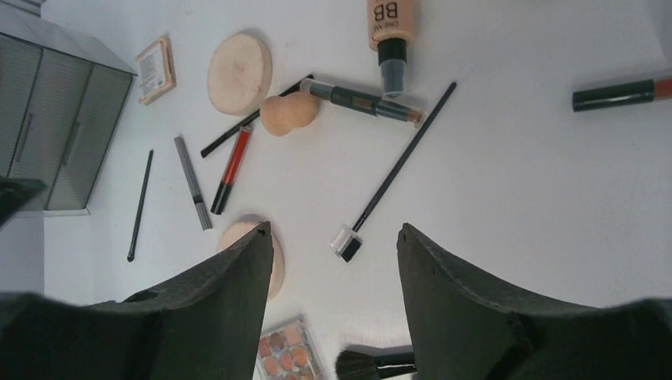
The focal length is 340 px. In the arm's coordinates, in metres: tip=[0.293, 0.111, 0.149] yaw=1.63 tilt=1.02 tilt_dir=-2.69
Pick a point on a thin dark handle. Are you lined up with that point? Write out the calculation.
Thin dark handle: pixel (453, 85)
Where the gripper would land if lowered vertically: (430, 213)
Error right in the picture ~ 0.019 m
Error up in the picture ~ 0.101 m
Picture right, in the arm's axes = (cos(yaw), sin(yaw)) = (cos(1.63), sin(1.63)) = (-0.059, 0.998)
Picture up, in the arm's axes = (-sin(yaw), cos(yaw)) = (-0.998, -0.059)
Move = error right * picture right + error up * picture up = 0.019 * (-0.059, 0.998) + 0.101 * (-0.998, -0.059) = (-0.102, 0.013) m
Target = tip + move = (0.293, 0.111) + (-0.102, 0.013) = (0.191, 0.124) m
Distance to move = sqrt((-0.102)**2 + 0.013**2) = 0.103 m
Lined up (within 0.02 m)? 0.103 >= 0.02, so no
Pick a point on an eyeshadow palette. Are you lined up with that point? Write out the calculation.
Eyeshadow palette: pixel (288, 362)
Where the gripper would land if lowered vertically: (430, 213)
Error right in the picture ~ -0.138 m
Error up in the picture ~ -0.151 m
Picture right, in the arm's axes = (cos(yaw), sin(yaw)) = (cos(1.63), sin(1.63)) = (-0.059, 0.998)
Picture up, in the arm's axes = (-sin(yaw), cos(yaw)) = (-0.998, -0.059)
Move = error right * picture right + error up * picture up = -0.138 * (-0.059, 0.998) + (-0.151) * (-0.998, -0.059) = (0.159, -0.129) m
Target = tip + move = (0.293, 0.111) + (0.159, -0.129) = (0.452, -0.018) m
Distance to move = sqrt(0.159**2 + (-0.129)**2) = 0.205 m
Lined up (within 0.02 m)? 0.205 >= 0.02, so no
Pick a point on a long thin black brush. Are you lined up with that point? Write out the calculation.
Long thin black brush: pixel (346, 245)
Where the gripper would land if lowered vertically: (430, 213)
Error right in the picture ~ -0.075 m
Error up in the picture ~ -0.031 m
Picture right, in the arm's axes = (cos(yaw), sin(yaw)) = (cos(1.63), sin(1.63)) = (-0.059, 0.998)
Picture up, in the arm's axes = (-sin(yaw), cos(yaw)) = (-0.998, -0.059)
Move = error right * picture right + error up * picture up = -0.075 * (-0.059, 0.998) + (-0.031) * (-0.998, -0.059) = (0.035, -0.073) m
Target = tip + move = (0.293, 0.111) + (0.035, -0.073) = (0.328, 0.038) m
Distance to move = sqrt(0.035**2 + (-0.073)**2) = 0.081 m
Lined up (within 0.02 m)? 0.081 >= 0.02, so no
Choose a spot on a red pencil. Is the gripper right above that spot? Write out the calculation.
Red pencil: pixel (225, 188)
Where the gripper would land if lowered vertically: (430, 213)
Error right in the picture ~ -0.227 m
Error up in the picture ~ 0.021 m
Picture right, in the arm's axes = (cos(yaw), sin(yaw)) = (cos(1.63), sin(1.63)) = (-0.059, 0.998)
Picture up, in the arm's axes = (-sin(yaw), cos(yaw)) = (-0.998, -0.059)
Move = error right * picture right + error up * picture up = -0.227 * (-0.059, 0.998) + 0.021 * (-0.998, -0.059) = (-0.008, -0.228) m
Target = tip + move = (0.293, 0.111) + (-0.008, -0.228) = (0.285, -0.117) m
Distance to move = sqrt((-0.008)**2 + (-0.228)**2) = 0.228 m
Lined up (within 0.02 m)? 0.228 >= 0.02, so no
